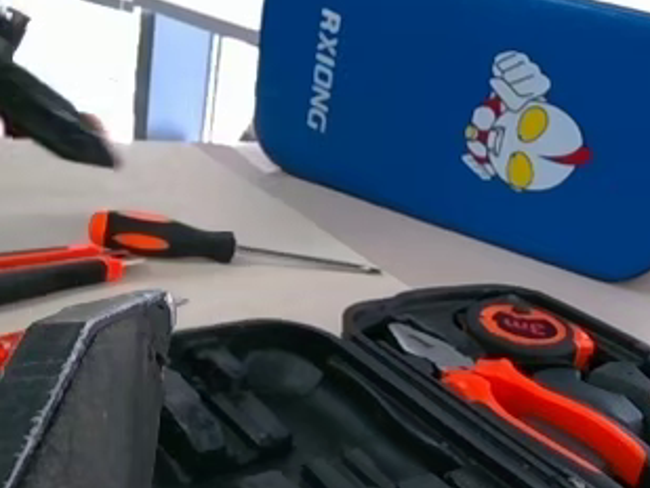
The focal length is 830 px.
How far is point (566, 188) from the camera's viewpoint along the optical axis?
1.919 feet

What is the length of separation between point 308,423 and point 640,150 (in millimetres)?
347

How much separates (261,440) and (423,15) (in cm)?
41.2

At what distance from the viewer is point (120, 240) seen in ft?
1.588

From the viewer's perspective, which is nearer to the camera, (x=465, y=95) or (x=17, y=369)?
(x=17, y=369)

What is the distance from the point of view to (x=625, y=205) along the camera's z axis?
56.4cm

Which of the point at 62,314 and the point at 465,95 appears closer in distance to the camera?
the point at 62,314

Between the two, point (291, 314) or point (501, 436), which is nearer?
point (501, 436)

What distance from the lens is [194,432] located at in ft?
0.983

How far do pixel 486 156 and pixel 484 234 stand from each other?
0.058m

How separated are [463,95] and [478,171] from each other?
0.057 metres

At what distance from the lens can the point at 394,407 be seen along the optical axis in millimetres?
331

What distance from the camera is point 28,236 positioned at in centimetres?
50.1

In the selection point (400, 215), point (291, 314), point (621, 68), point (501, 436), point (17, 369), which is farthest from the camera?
point (400, 215)

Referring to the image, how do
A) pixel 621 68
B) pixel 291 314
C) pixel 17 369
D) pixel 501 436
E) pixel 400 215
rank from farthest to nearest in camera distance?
pixel 400 215, pixel 621 68, pixel 291 314, pixel 501 436, pixel 17 369

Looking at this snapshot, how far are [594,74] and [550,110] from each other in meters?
0.039

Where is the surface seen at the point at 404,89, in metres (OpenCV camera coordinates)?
(0.063, -0.119, 0.642)

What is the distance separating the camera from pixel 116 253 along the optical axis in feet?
1.567

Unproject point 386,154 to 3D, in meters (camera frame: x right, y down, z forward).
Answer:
(0.049, -0.070, 0.657)

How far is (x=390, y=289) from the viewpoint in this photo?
0.511m

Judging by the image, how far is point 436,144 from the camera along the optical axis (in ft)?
2.080

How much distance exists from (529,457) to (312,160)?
43.3cm

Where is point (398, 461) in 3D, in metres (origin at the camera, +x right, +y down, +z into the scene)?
(0.028, 0.081, 0.302)
